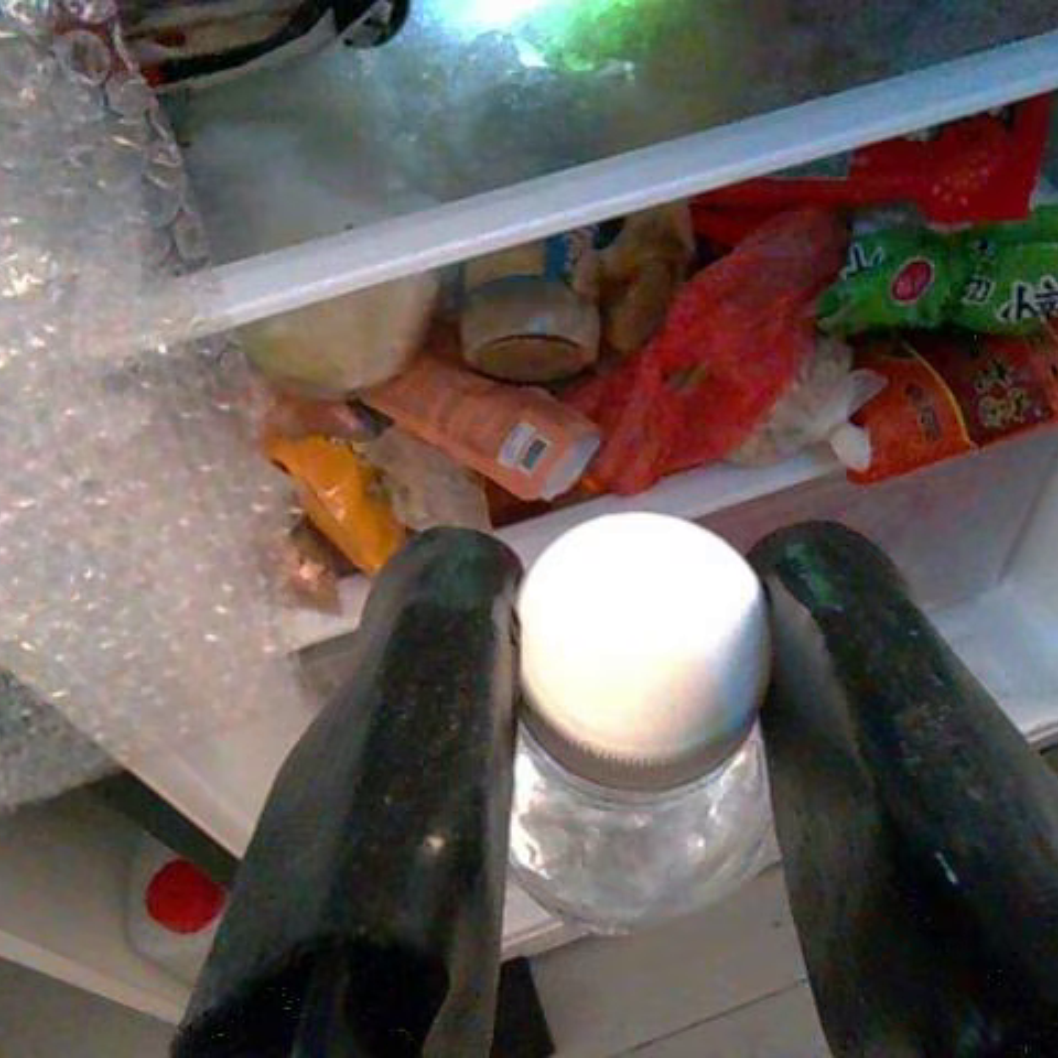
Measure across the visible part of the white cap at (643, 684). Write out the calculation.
Actual size: about 2.6 cm
Edge pixels: (643, 514), (643, 787)
Size in the image = 787 - 514 = 273 px
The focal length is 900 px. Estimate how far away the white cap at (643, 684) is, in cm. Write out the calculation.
Distance = focal length * actual size / size in the image = 900 * 2.6 / 273 = 8.6 cm
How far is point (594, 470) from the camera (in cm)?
52.5
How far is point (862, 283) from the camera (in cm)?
46.5
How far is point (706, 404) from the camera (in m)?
0.490
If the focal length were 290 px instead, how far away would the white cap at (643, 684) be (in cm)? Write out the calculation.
Distance = focal length * actual size / size in the image = 290 * 2.6 / 273 = 2.8 cm
